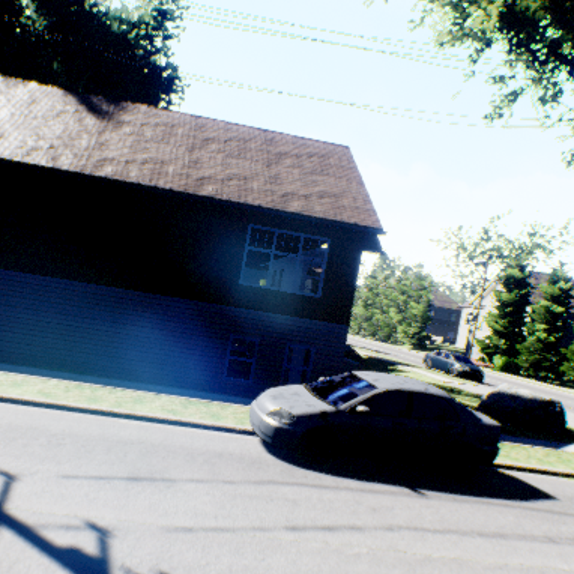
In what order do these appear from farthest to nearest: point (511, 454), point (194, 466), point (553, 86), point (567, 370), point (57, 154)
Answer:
1. point (567, 370)
2. point (553, 86)
3. point (57, 154)
4. point (511, 454)
5. point (194, 466)

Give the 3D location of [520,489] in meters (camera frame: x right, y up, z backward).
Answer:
(4.47, -3.97, -9.81)

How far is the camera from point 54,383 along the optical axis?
1050 centimetres

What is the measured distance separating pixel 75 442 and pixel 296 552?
162 inches

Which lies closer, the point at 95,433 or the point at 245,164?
the point at 95,433

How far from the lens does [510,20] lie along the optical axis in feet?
64.6

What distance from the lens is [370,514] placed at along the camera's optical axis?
22.5 ft

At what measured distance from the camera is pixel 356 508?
6.99m

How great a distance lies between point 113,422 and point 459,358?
29.4 meters

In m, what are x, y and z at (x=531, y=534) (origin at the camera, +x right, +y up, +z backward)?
(3.56, -3.69, -7.44)

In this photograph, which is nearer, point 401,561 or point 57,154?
point 401,561

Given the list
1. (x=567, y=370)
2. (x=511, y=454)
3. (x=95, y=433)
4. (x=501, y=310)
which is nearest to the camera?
(x=95, y=433)

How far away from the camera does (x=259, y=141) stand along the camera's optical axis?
20.7m

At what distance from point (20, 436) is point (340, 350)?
11843mm

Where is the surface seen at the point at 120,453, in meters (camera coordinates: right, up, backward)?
(-2.68, -2.67, -7.25)

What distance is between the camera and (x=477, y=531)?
7.11 meters

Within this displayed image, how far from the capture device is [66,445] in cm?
708

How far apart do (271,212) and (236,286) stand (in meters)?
2.70

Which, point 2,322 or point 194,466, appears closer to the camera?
point 194,466

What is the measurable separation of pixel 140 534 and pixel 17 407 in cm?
509

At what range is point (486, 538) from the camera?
689cm

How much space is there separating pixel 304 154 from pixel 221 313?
8400 mm

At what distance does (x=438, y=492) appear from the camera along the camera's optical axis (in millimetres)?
8557
